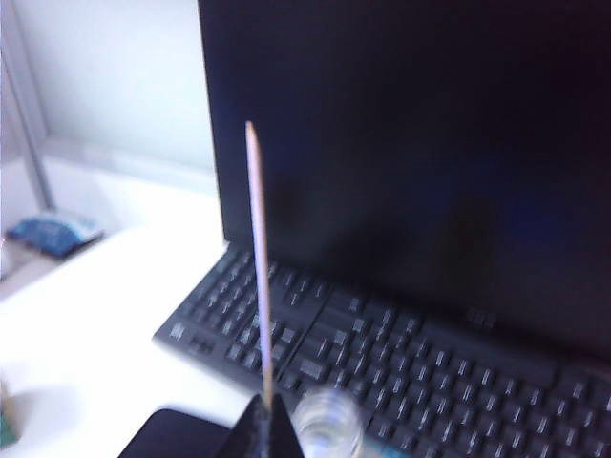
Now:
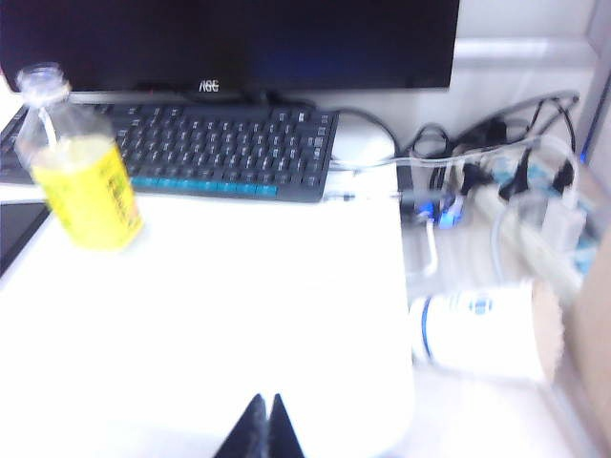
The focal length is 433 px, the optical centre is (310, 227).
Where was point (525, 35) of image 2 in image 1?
out of view
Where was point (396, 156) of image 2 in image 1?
out of view
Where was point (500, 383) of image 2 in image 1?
out of view
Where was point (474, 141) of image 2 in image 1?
out of view
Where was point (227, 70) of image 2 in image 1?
[515, 312]
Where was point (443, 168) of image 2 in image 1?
out of view
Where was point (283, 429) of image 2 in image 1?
on the gripper
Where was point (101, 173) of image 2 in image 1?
out of view
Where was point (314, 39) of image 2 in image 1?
out of view
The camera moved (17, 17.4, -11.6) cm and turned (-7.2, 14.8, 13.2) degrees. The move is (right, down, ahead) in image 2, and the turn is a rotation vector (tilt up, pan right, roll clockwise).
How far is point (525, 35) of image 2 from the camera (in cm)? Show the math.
Match in image 1: out of view, so can't triangulate
Depth by eye ≈ 54.9 cm
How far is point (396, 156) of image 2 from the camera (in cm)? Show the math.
Match in image 1: out of view, so can't triangulate
Depth by eye ≈ 53.2 cm
